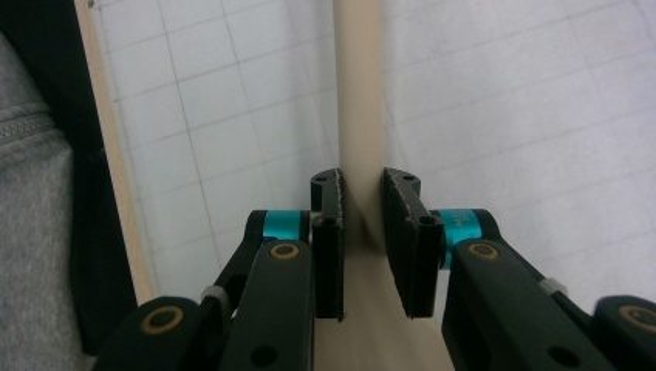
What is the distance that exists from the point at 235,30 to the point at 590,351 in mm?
130

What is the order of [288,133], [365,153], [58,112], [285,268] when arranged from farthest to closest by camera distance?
[58,112]
[288,133]
[365,153]
[285,268]

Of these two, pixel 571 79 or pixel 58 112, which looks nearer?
pixel 571 79

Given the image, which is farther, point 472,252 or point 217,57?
point 217,57

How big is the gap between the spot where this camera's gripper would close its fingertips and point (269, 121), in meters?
0.041

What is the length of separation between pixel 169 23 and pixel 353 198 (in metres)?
0.097

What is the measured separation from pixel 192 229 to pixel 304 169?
0.044 metres

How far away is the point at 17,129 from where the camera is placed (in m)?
0.220

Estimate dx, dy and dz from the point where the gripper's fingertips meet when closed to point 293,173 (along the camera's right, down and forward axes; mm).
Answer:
(-21, -10, 3)

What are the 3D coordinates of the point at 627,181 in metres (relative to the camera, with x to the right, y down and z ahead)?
(0.096, -0.001, 0.107)

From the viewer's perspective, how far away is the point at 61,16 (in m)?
0.239

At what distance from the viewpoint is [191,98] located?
0.396 feet

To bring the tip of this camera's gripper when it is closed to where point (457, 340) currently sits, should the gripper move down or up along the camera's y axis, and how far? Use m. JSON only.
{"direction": "down", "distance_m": 0.025}

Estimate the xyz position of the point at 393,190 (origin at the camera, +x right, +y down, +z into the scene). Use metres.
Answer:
(0.017, 0.002, 0.087)

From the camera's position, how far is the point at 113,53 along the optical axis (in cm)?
12.5

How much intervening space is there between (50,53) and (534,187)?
1.015ft

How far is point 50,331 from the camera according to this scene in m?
0.227

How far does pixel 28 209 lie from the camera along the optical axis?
0.729 feet

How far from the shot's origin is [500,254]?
0.064m

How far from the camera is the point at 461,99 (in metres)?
0.114

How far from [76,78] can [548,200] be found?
0.979ft

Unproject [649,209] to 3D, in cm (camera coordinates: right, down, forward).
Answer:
(10.2, 0.8, 10.6)

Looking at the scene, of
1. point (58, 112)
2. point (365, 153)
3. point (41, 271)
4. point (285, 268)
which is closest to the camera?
point (285, 268)

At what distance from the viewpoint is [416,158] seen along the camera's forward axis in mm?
113

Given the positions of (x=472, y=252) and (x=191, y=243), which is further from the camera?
(x=191, y=243)

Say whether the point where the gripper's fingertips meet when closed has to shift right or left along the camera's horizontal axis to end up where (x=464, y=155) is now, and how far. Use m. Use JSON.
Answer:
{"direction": "right", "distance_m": 0.037}

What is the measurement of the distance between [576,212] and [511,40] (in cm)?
6.1
